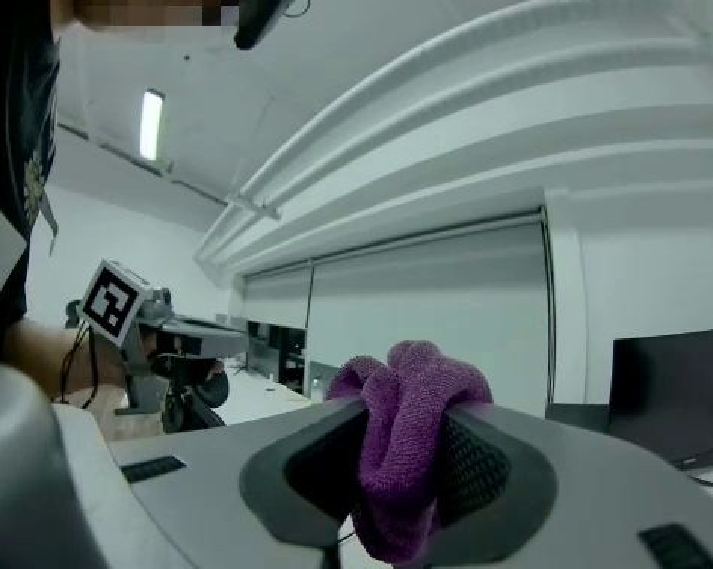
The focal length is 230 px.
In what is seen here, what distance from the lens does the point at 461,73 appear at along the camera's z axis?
0.981 m

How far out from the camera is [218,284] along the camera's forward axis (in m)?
3.512

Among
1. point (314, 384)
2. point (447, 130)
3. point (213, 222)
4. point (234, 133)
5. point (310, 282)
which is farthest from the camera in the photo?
point (213, 222)

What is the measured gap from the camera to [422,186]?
3.575 ft

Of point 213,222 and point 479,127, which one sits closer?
point 479,127

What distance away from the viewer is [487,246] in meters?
0.981

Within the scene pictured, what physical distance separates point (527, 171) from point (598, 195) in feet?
0.976

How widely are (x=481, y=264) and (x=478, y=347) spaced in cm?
40.3

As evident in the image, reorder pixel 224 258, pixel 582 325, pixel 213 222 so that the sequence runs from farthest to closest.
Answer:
1. pixel 213 222
2. pixel 224 258
3. pixel 582 325

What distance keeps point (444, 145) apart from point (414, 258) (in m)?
0.633

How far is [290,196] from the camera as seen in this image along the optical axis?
1425mm

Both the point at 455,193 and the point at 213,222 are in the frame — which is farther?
the point at 213,222

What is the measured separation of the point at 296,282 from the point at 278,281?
38.6 cm

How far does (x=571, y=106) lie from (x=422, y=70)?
608 millimetres

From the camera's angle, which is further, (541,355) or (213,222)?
(213,222)

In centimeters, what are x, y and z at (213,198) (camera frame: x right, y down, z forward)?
(-250.9, -144.3, 362.9)

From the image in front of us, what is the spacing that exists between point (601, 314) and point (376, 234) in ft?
3.897

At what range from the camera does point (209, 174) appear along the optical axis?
126.55 inches

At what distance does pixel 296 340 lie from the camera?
6.816ft

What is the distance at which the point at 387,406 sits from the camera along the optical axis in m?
0.091

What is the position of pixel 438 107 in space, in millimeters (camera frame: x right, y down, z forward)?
(268, -635, 651)

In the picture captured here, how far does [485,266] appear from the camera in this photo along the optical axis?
38.41 inches

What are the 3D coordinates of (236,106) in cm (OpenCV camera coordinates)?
(-136.4, -185.8, 200.1)
